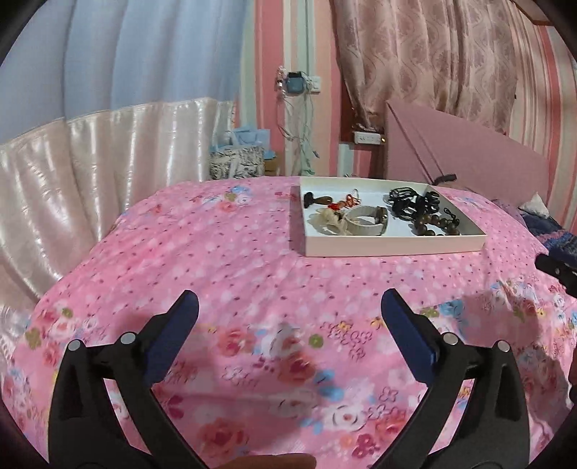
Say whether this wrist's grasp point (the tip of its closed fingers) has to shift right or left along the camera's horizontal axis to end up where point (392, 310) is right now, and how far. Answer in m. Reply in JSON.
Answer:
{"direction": "right", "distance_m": 0.051}

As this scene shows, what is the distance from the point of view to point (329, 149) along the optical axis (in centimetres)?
113.9

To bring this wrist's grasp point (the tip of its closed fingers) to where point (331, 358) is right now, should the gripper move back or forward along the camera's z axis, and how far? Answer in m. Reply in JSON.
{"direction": "forward", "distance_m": 0.035}

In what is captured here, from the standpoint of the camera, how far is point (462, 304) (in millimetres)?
197

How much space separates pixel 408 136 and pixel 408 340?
1188mm

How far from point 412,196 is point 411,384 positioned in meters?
0.385

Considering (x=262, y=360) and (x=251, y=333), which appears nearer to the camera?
(x=262, y=360)

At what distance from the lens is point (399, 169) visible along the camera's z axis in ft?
3.369

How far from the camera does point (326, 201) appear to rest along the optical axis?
43.0cm

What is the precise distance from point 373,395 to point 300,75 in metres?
1.202

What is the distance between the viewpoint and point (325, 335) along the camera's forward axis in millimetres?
188

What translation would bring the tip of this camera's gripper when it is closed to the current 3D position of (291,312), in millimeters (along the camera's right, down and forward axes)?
(3, 48, 83)

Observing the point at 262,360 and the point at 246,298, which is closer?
the point at 262,360

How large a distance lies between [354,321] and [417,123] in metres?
1.171

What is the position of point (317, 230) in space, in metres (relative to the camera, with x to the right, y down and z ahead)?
(0.046, 0.001, 0.351)

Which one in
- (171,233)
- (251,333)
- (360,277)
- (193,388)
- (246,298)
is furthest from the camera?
(171,233)

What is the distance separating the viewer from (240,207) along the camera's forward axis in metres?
0.406

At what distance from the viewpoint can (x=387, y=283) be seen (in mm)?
244

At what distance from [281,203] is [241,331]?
28.4cm

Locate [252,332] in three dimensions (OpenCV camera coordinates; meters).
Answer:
(-0.033, 0.095, 0.191)

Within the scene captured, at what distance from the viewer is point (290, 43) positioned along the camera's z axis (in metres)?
0.845

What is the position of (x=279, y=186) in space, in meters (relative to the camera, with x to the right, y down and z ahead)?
(-0.021, -0.101, 0.510)

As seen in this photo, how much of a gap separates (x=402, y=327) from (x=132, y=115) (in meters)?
0.574

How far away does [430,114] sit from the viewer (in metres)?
0.930

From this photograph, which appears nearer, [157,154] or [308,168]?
[157,154]

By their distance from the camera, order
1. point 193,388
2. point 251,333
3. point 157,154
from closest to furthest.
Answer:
1. point 193,388
2. point 251,333
3. point 157,154

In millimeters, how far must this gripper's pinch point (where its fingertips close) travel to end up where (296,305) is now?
102
